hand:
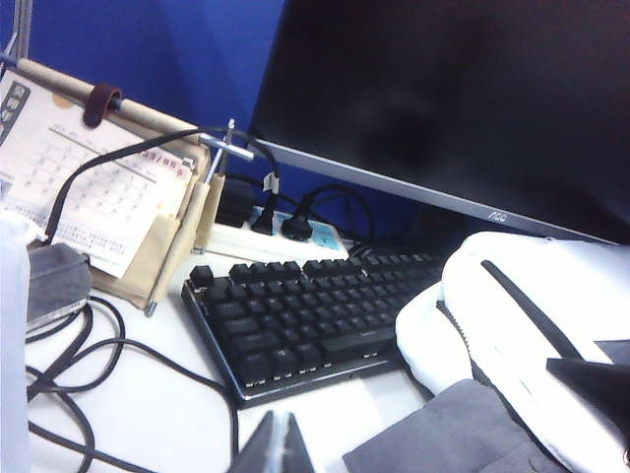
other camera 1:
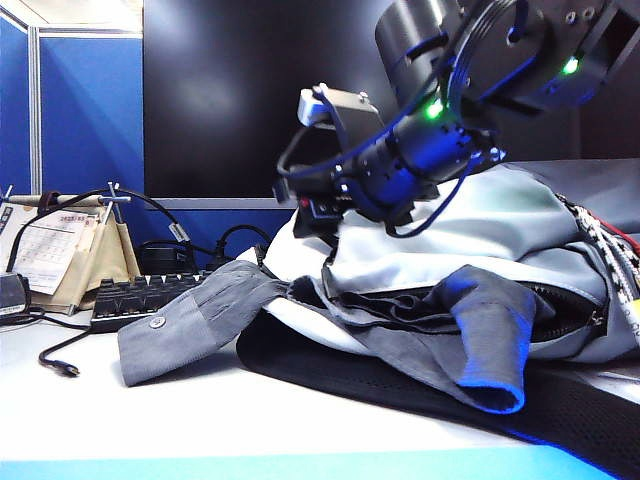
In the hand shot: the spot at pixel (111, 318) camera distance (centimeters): 35.9
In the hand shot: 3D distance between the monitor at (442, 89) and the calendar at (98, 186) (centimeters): 32.7
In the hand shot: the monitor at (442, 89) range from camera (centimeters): 44.1
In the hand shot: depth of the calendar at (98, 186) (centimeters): 37.2
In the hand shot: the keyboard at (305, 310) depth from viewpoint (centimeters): 39.6
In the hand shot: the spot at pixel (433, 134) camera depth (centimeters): 46.3
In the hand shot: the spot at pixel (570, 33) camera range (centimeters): 43.8
